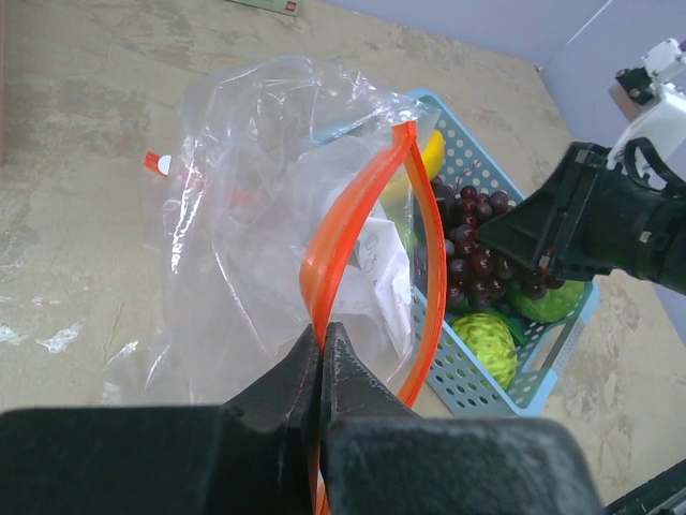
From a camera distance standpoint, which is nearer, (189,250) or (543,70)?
(189,250)

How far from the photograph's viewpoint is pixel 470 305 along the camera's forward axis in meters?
0.399

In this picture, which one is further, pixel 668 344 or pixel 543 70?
pixel 543 70

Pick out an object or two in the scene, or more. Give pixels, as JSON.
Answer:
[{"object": "clear zip-top bag", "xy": [236, 216]}]

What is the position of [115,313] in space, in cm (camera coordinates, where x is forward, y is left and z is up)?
(30.6, 17.3, -3.9)

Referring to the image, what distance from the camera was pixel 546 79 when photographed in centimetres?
85.2

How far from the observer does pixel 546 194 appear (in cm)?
31.3

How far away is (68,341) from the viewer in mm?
286

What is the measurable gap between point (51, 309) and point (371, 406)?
29.9 cm

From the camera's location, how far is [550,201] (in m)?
0.309

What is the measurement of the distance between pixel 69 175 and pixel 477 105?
57.1 centimetres

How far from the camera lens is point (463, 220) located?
0.416 m

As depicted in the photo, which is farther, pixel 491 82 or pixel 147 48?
pixel 491 82

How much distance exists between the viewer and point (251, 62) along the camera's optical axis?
1.562ft

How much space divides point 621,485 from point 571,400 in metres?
0.099

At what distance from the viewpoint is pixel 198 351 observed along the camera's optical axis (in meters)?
0.296

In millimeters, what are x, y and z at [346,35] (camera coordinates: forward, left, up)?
(586, 2, 318)

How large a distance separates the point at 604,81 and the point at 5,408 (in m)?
0.940
